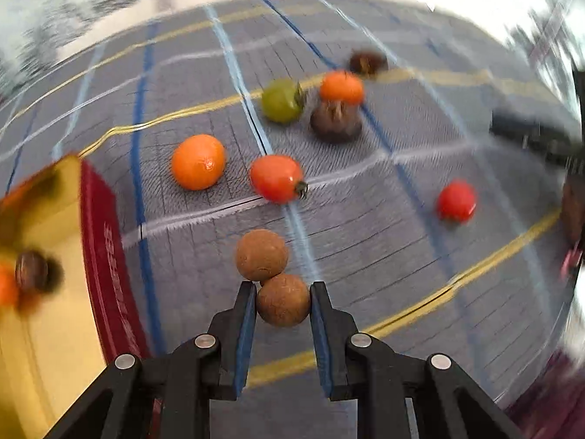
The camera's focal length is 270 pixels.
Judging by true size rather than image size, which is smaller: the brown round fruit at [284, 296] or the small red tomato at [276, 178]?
The brown round fruit.
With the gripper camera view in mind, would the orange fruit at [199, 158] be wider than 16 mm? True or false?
True.
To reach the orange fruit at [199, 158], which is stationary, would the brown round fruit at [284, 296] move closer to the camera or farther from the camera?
Farther.
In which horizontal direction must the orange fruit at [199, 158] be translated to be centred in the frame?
Right.
